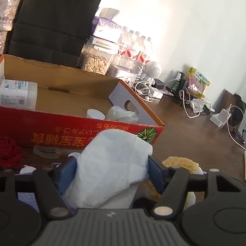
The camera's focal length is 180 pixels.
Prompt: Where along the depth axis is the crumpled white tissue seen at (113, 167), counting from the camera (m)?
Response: About 0.134 m

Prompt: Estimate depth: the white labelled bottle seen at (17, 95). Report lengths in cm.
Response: About 27.4 cm

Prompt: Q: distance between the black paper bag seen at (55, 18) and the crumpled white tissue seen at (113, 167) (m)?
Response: About 0.547 m

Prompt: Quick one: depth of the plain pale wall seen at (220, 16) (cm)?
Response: About 79.4 cm

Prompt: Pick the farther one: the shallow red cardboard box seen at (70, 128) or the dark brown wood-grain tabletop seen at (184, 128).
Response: The dark brown wood-grain tabletop

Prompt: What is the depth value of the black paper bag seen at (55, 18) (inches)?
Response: About 18.8 in

